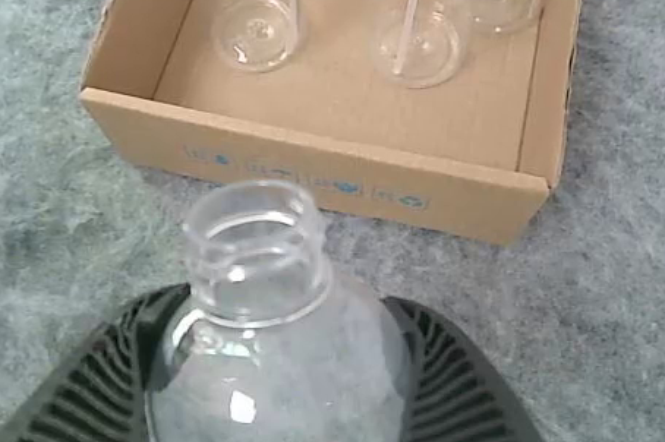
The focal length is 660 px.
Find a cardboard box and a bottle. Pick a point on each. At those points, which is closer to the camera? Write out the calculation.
Cardboard box: pixel (448, 138), depth: about 27.0 cm
Bottle: pixel (280, 369), depth: about 11.2 cm
Compare the depths: 11.2 < 27.0
Closer to the camera: bottle
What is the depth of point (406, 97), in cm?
27.9
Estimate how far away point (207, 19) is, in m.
0.300
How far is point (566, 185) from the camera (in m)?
0.260
